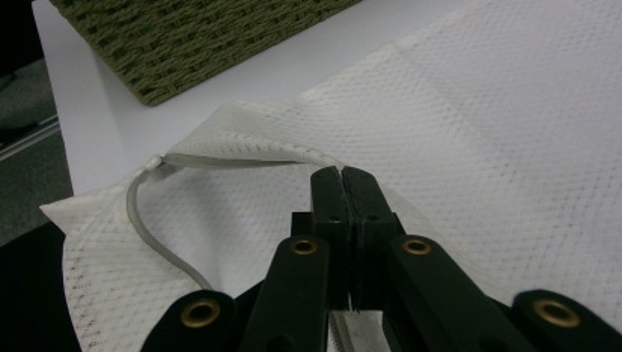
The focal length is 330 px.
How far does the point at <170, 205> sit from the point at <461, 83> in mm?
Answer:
around 241 millimetres
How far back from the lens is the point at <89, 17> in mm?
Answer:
around 220 millimetres
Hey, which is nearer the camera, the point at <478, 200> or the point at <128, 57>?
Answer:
the point at <478, 200>
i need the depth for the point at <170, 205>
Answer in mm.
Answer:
around 241 millimetres
